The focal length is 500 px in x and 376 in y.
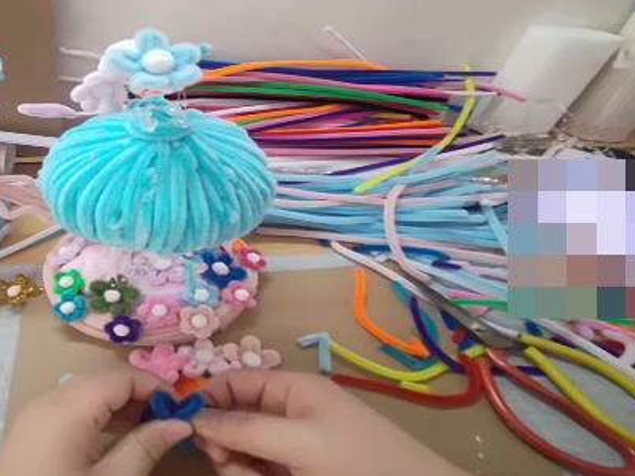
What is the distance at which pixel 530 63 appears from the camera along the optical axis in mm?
613

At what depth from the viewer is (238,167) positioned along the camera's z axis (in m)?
0.217

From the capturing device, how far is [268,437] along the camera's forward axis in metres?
0.250

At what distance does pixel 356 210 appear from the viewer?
0.476 meters

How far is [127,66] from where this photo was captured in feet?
0.554

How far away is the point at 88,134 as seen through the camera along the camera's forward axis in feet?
0.677

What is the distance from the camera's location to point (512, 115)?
23.88 inches

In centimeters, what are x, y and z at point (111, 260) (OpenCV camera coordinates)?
(-14.6, 2.5, 35.2)

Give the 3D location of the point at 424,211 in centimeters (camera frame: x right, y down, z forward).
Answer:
(8.0, -3.2, 47.6)

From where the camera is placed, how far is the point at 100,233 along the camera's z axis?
195 millimetres

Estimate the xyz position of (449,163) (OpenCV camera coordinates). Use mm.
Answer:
(111, -93, 519)

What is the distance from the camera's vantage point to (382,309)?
417 millimetres
